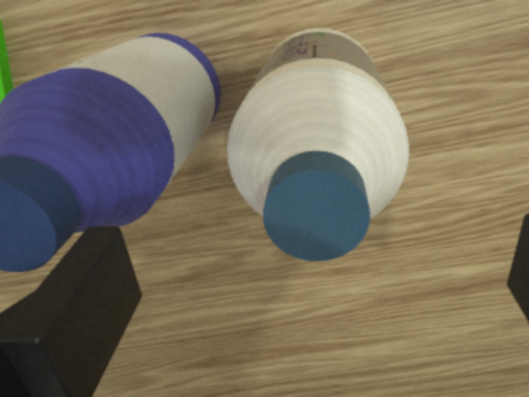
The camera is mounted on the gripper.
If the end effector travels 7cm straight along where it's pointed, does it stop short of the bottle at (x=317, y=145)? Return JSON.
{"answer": false}
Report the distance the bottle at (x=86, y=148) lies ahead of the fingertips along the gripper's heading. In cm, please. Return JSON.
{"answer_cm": 3.3}
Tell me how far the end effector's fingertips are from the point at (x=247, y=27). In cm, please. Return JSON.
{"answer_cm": 15.6}
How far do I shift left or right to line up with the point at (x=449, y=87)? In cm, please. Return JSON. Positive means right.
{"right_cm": 7.3}
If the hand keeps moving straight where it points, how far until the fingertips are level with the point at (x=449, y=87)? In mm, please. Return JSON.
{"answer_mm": 145}
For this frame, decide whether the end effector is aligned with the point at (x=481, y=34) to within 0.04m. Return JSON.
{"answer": false}
